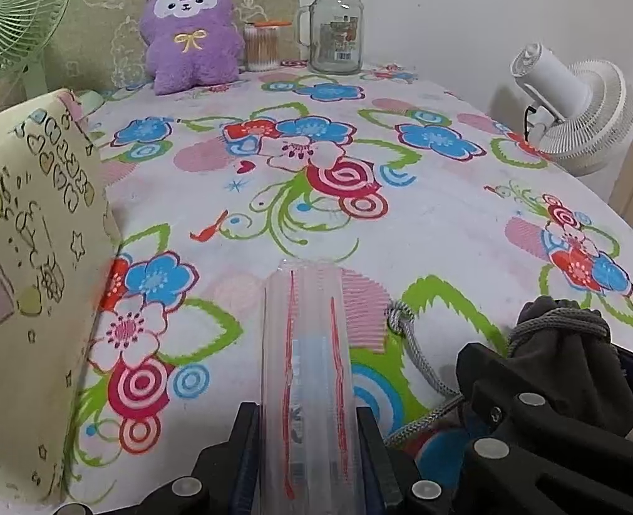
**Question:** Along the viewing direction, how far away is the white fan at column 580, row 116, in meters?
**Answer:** 0.59 m

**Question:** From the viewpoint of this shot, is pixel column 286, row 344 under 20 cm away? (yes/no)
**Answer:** yes

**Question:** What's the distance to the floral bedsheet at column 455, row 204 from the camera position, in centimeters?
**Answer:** 24 cm

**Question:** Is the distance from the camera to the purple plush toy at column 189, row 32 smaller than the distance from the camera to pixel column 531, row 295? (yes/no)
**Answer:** no

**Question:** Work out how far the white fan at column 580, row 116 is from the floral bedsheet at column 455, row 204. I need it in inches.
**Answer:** 24 in

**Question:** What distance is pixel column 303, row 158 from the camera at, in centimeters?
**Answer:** 28 cm

